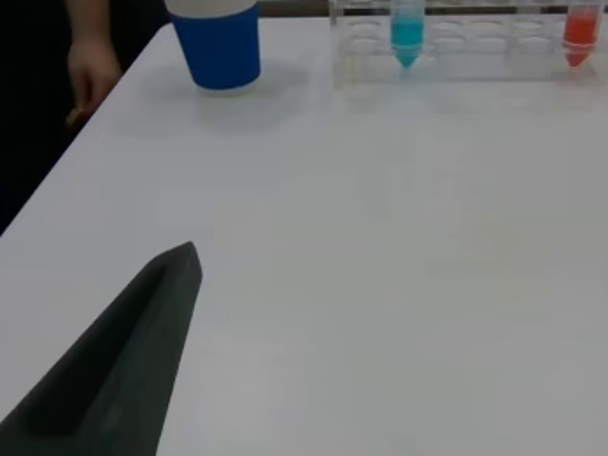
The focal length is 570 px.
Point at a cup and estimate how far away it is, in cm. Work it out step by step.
Location: (212, 16)
Edge pixels: (178, 34), (257, 31)
Apparent size = sqrt((257 - 178)^2 + (34 - 31)^2) = 79 px
Real size: about 6.1 cm
Depth = focal length * real size / apparent size = 570 * 6.1 / 79 = 44.0 cm
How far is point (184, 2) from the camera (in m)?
0.421
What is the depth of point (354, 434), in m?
0.251
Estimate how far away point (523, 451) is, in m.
0.244
